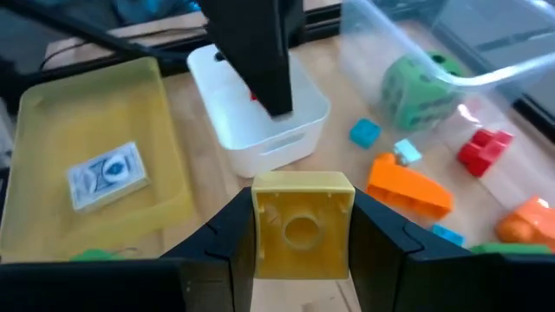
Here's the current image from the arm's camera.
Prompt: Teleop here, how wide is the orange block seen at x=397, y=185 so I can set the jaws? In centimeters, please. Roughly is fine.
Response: 5 centimeters

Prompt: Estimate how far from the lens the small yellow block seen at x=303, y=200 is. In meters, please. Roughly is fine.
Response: Close to 0.09 meters.

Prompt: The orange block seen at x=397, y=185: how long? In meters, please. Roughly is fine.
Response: 0.10 meters end to end.

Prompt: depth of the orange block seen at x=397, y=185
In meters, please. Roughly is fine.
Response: The orange block seen at x=397, y=185 sits about 0.33 meters away.

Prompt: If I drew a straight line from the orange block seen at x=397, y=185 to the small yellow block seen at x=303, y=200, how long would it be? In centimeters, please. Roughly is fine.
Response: About 28 centimeters, straight-line.

